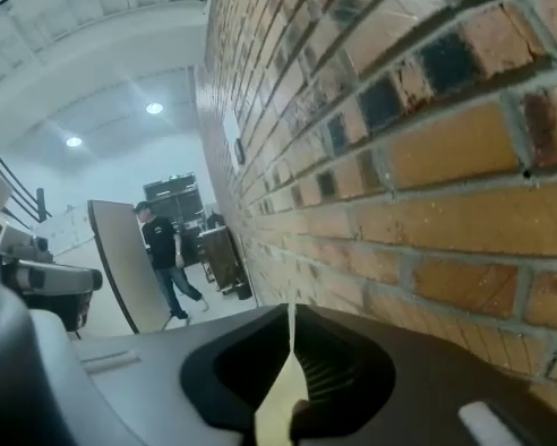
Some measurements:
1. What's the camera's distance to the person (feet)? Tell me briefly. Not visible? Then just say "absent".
The camera is 7.5 ft from the person.
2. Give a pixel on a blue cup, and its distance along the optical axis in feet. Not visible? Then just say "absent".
absent
